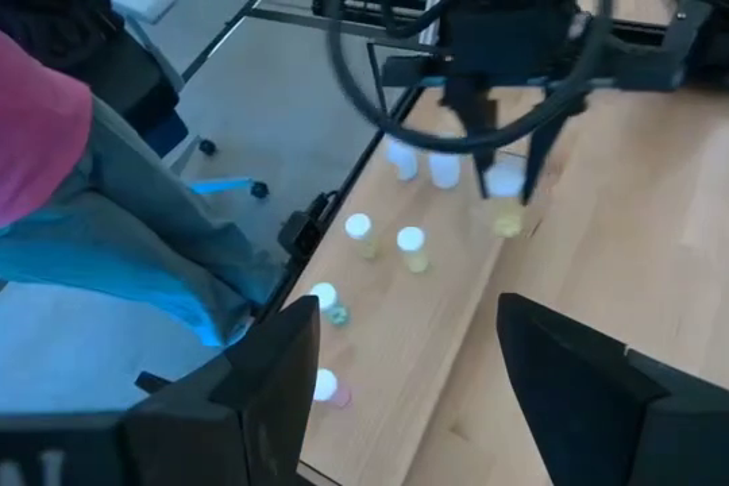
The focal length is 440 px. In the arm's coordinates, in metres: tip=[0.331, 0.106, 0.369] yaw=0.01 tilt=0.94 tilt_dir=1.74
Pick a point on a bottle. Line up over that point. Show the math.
Bottle: at (409, 236)
Going straight down, the gripper lands at: (466, 463)
Offset right in the picture ≈ -0.030 m
Offset up in the picture ≈ 0.191 m
Picture right, in the arm's axes = (cos(yaw), sin(yaw)) = (cos(0.01), sin(0.01)) = (1.000, 0.010)
Picture up, in the arm's axes = (-sin(yaw), cos(yaw)) = (-0.010, 1.000)
Move = offset right × picture right + offset up × picture up = -0.030 × (1.000, 0.010) + 0.191 × (-0.010, 1.000) = (-0.032, 0.191) m
Target = tip + move = (0.331, 0.106) + (-0.032, 0.191) = (0.299, 0.297) m
Length of the move = √((-0.032)² + 0.191²) = 0.194 m
Lined up before moving (within 0.02 m)? 0.194 ≥ 0.02, so no
